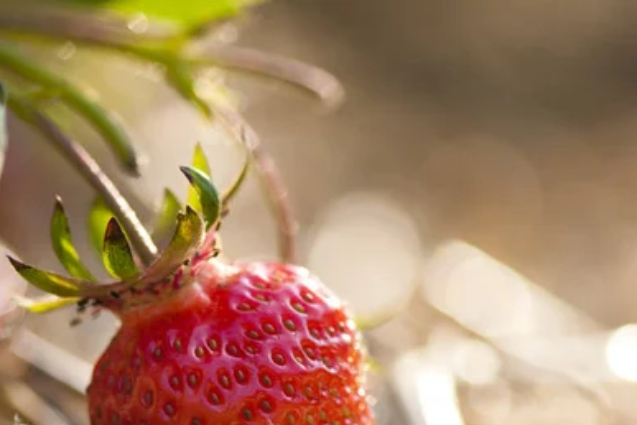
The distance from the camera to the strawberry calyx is 6.7 inches.
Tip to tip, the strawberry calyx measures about 1.0 inches.
